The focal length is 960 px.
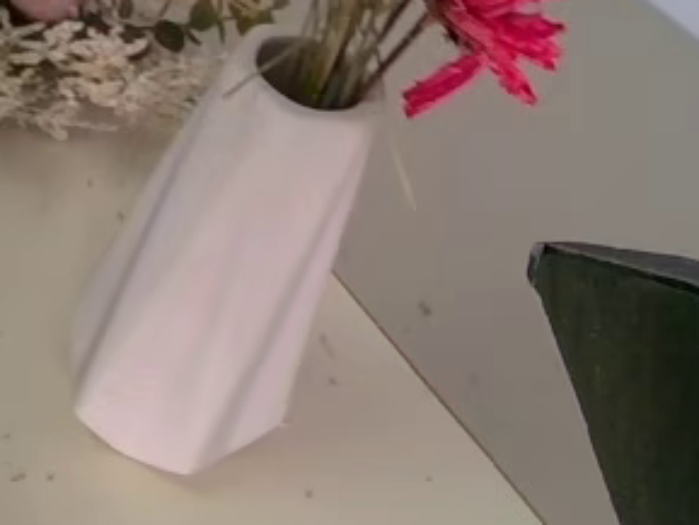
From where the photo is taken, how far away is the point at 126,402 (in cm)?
29.7

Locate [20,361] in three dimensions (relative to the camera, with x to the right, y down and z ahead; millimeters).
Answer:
(-116, 36, 329)

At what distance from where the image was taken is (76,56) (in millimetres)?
365

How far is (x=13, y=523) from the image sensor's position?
0.292m

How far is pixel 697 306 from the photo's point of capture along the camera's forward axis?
8.2 cm

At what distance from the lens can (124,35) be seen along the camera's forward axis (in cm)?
38.7

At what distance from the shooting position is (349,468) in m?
0.362

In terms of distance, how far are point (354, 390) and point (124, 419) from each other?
0.113m

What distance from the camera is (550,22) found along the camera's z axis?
0.217 metres

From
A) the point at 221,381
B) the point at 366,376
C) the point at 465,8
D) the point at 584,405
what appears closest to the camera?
the point at 584,405

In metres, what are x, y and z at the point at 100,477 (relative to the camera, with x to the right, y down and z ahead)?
(-0.082, 0.071, 0.315)

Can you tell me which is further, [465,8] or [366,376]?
[366,376]

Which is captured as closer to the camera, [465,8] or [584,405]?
[584,405]

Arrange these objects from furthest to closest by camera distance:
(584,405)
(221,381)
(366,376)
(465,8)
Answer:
(366,376) → (221,381) → (465,8) → (584,405)

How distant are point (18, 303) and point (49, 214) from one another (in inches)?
1.93

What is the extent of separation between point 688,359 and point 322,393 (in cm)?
30.2

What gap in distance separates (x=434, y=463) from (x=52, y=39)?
0.221 metres

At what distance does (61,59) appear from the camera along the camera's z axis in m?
0.361

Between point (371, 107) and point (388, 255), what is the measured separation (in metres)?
0.200

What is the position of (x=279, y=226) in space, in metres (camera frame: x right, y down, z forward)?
(-0.019, -0.010, 0.253)

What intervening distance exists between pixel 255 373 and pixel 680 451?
0.222 metres

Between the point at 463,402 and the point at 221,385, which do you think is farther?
the point at 463,402

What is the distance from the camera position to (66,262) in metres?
0.366
